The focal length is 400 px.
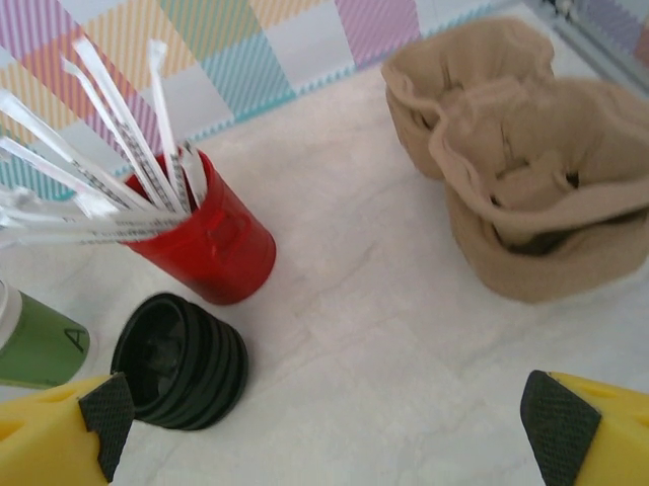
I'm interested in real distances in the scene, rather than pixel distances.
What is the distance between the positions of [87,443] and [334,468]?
9.06 inches

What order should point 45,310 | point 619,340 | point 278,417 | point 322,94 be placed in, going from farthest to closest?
point 322,94 > point 45,310 > point 278,417 > point 619,340

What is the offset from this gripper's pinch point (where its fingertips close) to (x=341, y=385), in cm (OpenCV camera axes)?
(1.5, 7.1, 20.5)

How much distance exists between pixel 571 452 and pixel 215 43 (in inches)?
19.87

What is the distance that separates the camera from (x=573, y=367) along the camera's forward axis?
25.2 cm

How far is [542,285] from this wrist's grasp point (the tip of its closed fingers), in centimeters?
17.4

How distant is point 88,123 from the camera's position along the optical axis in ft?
1.693

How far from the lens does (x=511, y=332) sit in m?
0.276

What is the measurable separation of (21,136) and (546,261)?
0.613 metres

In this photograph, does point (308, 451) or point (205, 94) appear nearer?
point (308, 451)

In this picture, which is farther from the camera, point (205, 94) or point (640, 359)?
point (205, 94)

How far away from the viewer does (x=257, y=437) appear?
300 millimetres

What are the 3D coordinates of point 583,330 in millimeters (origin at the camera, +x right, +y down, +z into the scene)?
(174, 57, 261)

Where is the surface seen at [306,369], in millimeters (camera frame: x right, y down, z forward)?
(-10, 99, 314)

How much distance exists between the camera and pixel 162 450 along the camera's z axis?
1.053ft

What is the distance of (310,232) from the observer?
0.384 metres

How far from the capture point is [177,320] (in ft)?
1.001

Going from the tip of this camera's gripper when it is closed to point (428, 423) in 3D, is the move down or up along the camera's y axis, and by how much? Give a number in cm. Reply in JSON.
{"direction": "down", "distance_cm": 8.5}

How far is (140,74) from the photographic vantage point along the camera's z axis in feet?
1.567

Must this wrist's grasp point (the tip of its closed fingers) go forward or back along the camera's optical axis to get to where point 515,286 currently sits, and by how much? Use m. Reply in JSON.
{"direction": "forward", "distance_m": 0.136}

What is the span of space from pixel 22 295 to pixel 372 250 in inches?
12.06

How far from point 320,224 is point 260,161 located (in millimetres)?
131

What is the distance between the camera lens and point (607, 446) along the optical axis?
2.62 inches

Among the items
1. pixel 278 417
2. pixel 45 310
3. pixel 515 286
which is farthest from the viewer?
pixel 45 310

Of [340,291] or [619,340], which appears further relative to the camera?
[340,291]

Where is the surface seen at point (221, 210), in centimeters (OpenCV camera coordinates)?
(-7.4, -2.6, 29.9)

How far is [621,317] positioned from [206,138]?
0.509 metres
